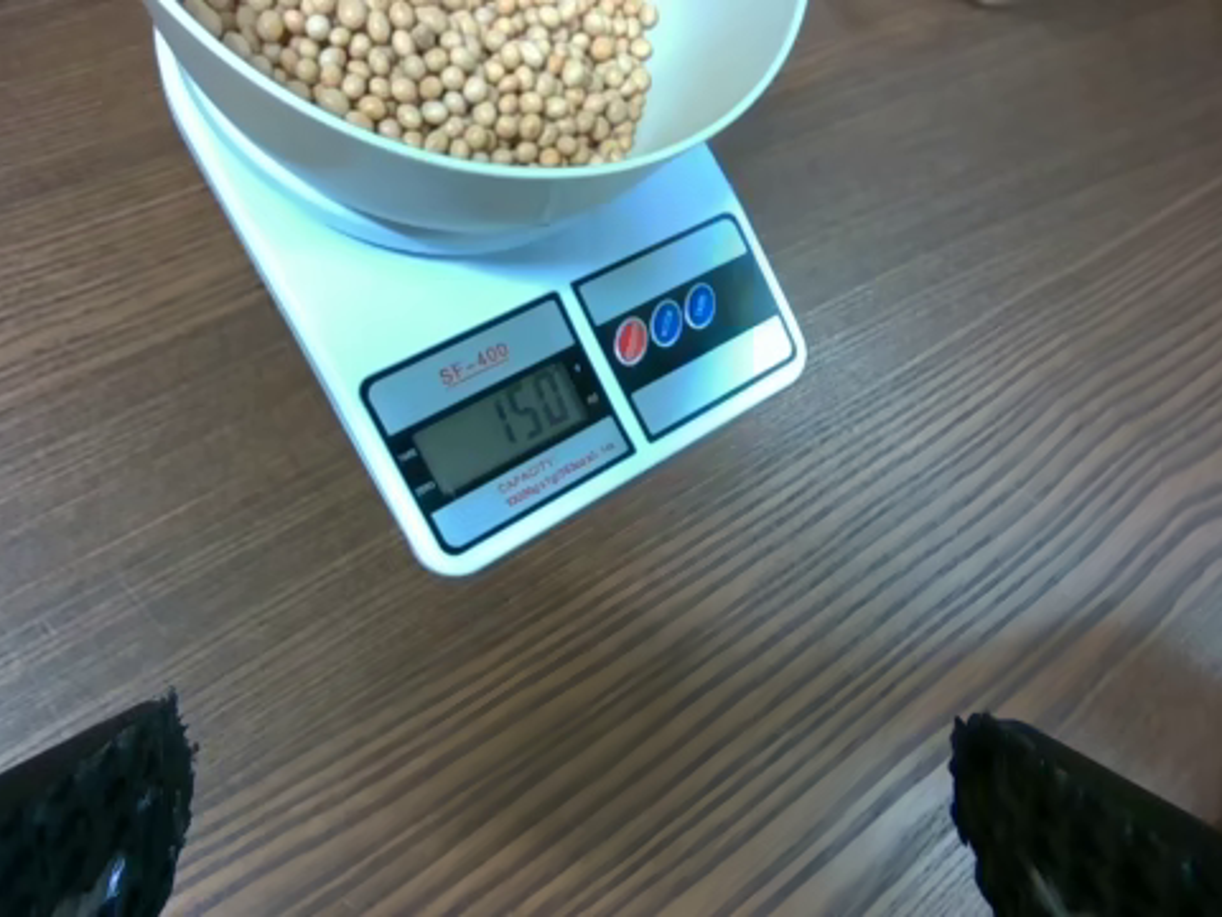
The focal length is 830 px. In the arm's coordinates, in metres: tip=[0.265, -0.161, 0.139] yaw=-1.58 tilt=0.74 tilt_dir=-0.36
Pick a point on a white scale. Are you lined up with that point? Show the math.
White scale: pixel (535, 365)
Where the gripper would land if lowered straight down: (429, 692)
Gap right in the image ≈ 0.024 m
Gap up in the image ≈ 0.096 m
Image right, in the arm's axes = (cos(yaw), sin(yaw)) = (cos(-1.58), sin(-1.58)) = (-0.009, -1.000)
Image up, in the arm's axes = (-sin(yaw), cos(yaw)) = (1.000, -0.009)
Move = gap right × image right + gap up × image up = 0.024 × (-0.009, -1.000) + 0.096 × (1.000, -0.009) = (0.096, -0.025) m
Target = tip + move = (0.265, -0.161) + (0.096, -0.025) = (0.361, -0.186) m
Length of the move = √(0.096² + (-0.025)²) = 0.099 m
Lined up (within 0.02 m)? 0.099 ≥ 0.02, so no
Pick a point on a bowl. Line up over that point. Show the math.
Bowl: pixel (724, 39)
Where the gripper would land if lowered straight down: (429, 692)
Gap right in the image ≈ 0.061 m
Gap up in the image ≈ 0.175 m
Image right, in the arm's axes = (cos(yaw), sin(yaw)) = (cos(-1.58), sin(-1.58)) = (-0.009, -1.000)
Image up, in the arm's axes = (-sin(yaw), cos(yaw)) = (1.000, -0.009)
Move = gap right × image right + gap up × image up = 0.061 × (-0.009, -1.000) + 0.175 × (1.000, -0.009) = (0.174, -0.063) m
Target = tip + move = (0.265, -0.161) + (0.174, -0.063) = (0.439, -0.224) m
Length of the move = √(0.174² + (-0.063)²) = 0.185 m
Lined up before moving (within 0.02 m)? 0.185 ≥ 0.02, so no
